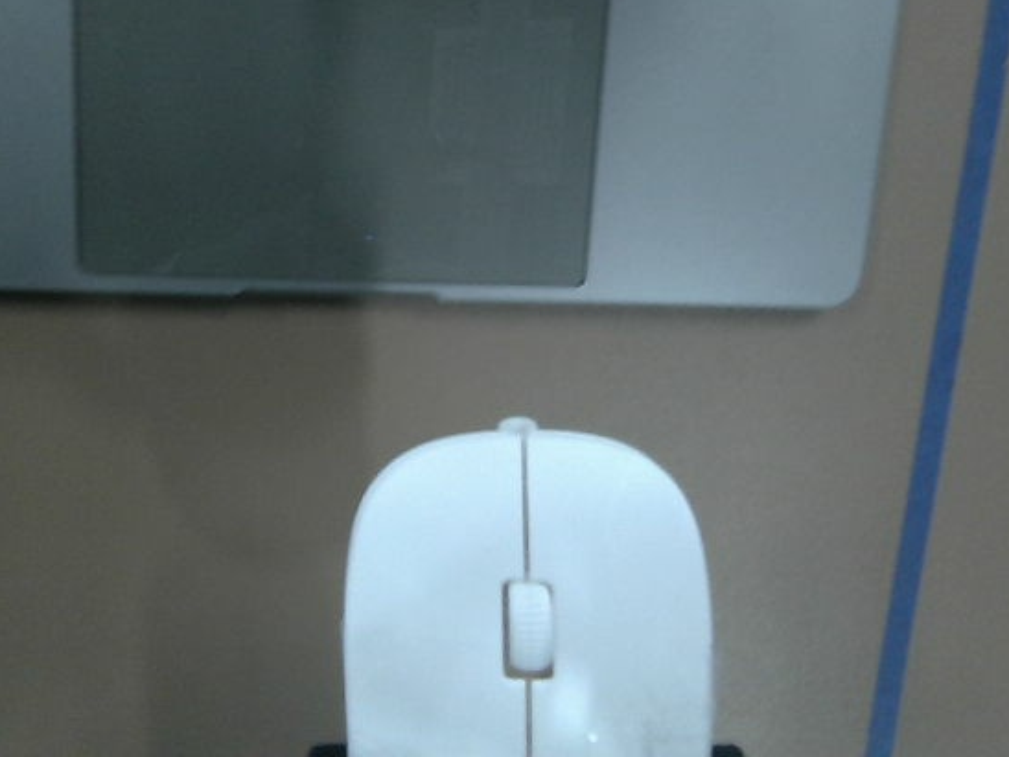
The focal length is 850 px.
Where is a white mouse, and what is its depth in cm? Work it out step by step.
Pixel: (529, 608)
Edge pixels: (347, 588), (707, 588)
Apparent span = 707 − 347 = 360 px
Actual span ≈ 5.7 cm
Distance from the camera = focal length × actual span / apparent span = 850 × 5.7 / 360 = 13.5 cm
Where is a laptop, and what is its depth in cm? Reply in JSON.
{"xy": [448, 85], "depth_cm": 23.1}
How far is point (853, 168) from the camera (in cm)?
25.1
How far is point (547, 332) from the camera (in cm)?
25.3
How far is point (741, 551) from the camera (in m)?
0.276
